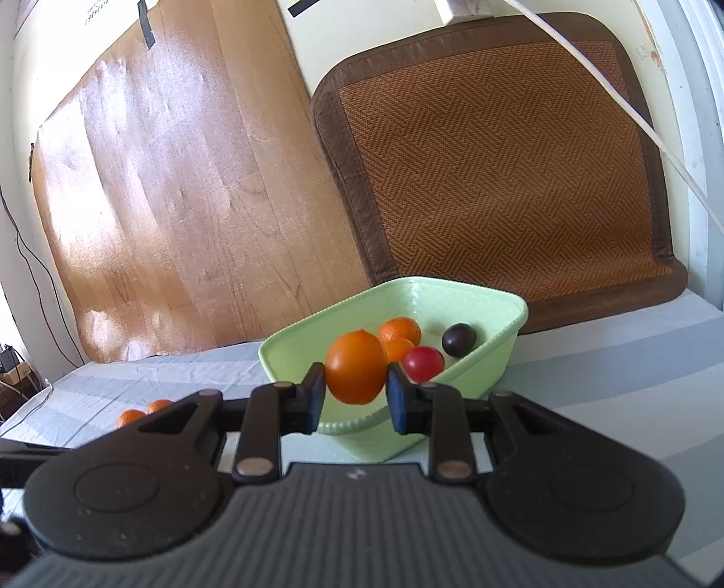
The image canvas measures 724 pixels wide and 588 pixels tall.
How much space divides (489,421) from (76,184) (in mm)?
745

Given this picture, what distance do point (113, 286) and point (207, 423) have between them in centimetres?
64.4

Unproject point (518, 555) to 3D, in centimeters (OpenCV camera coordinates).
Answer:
(2.3, 3.8, 3.3)

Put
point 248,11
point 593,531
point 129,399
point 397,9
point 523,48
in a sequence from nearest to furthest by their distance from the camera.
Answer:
point 593,531
point 523,48
point 397,9
point 248,11
point 129,399

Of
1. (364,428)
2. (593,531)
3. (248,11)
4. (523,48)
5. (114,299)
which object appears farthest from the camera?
(114,299)

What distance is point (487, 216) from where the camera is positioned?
1.051 feet

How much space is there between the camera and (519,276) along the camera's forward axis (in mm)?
338

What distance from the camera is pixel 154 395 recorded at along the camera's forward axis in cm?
36.2

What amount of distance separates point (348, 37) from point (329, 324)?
31.2 cm

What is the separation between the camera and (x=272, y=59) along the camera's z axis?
0.321m

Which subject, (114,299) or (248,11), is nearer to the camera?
(248,11)

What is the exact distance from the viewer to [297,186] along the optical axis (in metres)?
0.375

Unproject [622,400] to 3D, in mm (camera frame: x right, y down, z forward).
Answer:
(164, 67, 151)

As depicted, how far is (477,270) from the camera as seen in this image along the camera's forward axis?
1.148ft

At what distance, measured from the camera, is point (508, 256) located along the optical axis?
0.334 meters

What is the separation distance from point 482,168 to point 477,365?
0.212 meters

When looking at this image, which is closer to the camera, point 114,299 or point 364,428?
point 364,428

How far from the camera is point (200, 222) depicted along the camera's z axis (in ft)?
1.416

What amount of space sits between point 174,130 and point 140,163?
9.3cm

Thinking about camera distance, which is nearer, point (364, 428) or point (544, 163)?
point (364, 428)

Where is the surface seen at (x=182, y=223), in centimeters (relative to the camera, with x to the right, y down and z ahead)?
(-25.3, -9.9, 44.0)

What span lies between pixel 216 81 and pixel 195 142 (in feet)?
0.290

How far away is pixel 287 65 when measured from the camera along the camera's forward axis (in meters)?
0.322
